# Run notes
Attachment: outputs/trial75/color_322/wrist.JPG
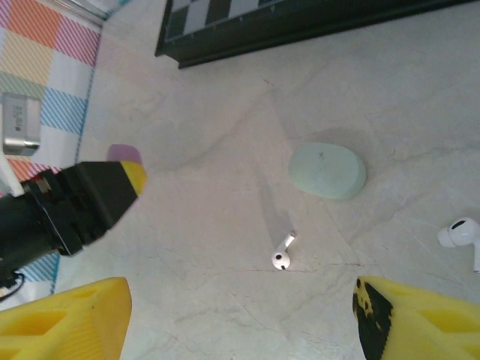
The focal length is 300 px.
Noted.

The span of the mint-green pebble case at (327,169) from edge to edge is 4.0cm.
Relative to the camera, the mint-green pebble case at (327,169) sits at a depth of 22.0cm.
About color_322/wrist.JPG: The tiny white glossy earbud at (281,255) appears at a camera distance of 24.7cm.
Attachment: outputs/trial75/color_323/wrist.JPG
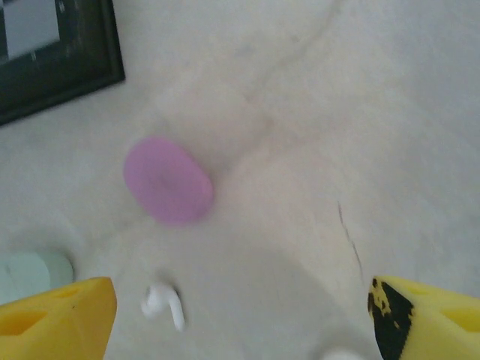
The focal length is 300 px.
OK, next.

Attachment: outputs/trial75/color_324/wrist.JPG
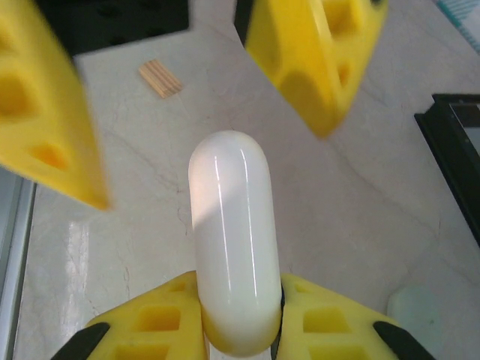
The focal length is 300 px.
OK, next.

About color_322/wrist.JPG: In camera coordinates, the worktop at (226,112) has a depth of 34.6cm.
